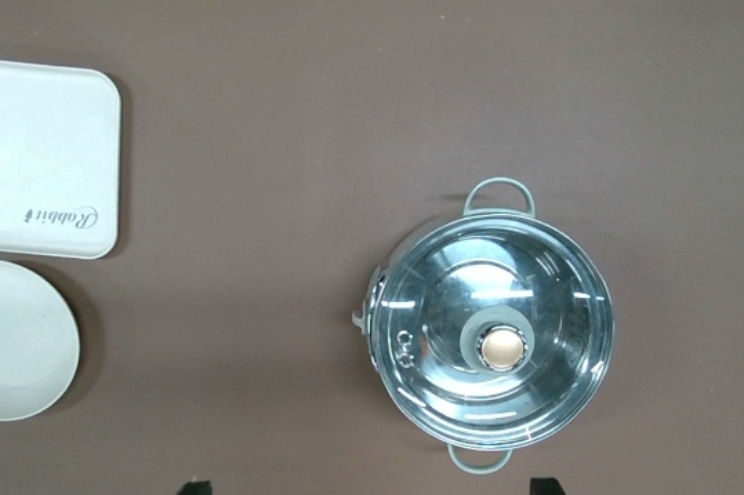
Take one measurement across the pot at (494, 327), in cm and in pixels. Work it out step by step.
Real span ≈ 23.9 cm
Edge pixels: (398, 407), (580, 249)
Span in pixels = √((580 - 398)² + (407 - 249)²) = 241 px
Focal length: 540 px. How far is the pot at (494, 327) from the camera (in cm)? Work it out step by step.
Depth = focal length × real span / span in pixels = 540 × 23.9 / 241 = 53.6 cm
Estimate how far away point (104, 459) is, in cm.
68.3
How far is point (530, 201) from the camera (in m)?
0.531
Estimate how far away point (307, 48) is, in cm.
62.1
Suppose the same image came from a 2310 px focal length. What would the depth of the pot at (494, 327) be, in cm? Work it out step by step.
Depth = focal length × real span / span in pixels = 2310 × 23.9 / 241 = 229.1 cm
